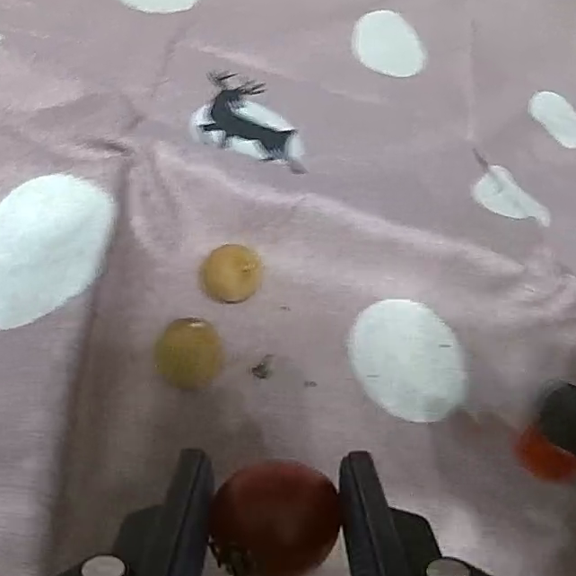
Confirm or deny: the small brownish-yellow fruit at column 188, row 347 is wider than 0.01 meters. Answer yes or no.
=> yes
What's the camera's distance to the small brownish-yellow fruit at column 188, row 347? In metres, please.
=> 0.201
